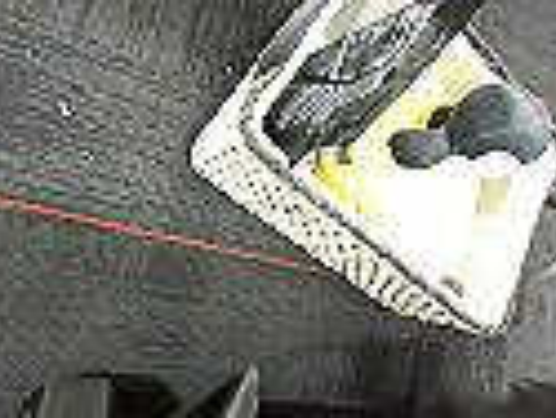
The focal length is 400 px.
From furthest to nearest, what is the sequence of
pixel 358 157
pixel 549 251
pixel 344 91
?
pixel 549 251 → pixel 358 157 → pixel 344 91

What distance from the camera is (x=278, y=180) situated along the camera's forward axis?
0.367 metres

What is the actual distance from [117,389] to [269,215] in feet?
0.820

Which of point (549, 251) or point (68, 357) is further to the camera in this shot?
point (549, 251)

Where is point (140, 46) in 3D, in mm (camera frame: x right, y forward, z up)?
(-159, 478, 188)

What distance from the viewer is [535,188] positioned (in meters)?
0.503

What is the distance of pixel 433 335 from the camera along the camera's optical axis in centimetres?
62.1

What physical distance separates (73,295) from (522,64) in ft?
2.872

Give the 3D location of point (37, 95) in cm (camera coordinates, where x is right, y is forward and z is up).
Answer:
(-24.7, 43.1, 11.7)

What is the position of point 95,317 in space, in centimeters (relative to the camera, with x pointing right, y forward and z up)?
(-19.2, 43.2, -11.6)

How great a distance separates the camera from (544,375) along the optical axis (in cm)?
71.4

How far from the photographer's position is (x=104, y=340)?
0.433 meters

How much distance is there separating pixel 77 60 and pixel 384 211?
15.22 inches

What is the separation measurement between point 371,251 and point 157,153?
0.268m

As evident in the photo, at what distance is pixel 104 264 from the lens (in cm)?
44.1

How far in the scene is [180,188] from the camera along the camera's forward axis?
0.482m

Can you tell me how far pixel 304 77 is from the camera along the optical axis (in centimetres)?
40.9

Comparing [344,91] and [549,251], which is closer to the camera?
[344,91]

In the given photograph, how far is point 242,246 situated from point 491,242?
32.4 centimetres

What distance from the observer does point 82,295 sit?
1.408 ft

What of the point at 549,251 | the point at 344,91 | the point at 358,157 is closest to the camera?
the point at 344,91

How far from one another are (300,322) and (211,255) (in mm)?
151

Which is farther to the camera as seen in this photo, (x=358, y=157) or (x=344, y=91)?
(x=358, y=157)
